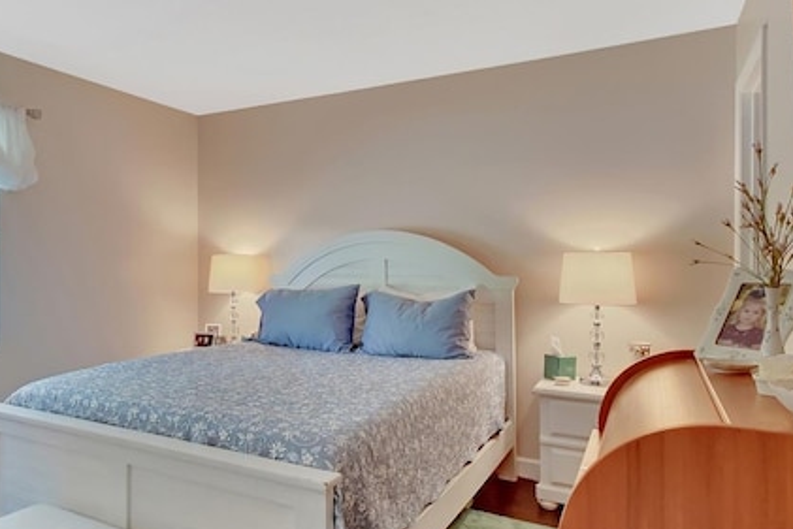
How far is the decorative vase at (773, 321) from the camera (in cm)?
125.2
